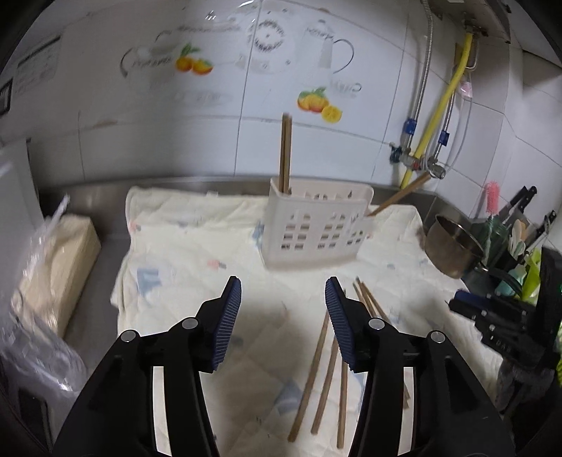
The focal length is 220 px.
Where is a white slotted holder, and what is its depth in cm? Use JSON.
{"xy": [317, 226], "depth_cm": 32.7}
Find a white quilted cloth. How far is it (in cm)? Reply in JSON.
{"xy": [190, 242], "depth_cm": 36.7}
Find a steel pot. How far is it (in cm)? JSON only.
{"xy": [455, 252], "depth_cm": 38.6}
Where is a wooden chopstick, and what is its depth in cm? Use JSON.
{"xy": [315, 364], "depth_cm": 23.5}
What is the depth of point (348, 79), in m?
0.345
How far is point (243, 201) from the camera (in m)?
0.390
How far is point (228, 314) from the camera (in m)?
0.092
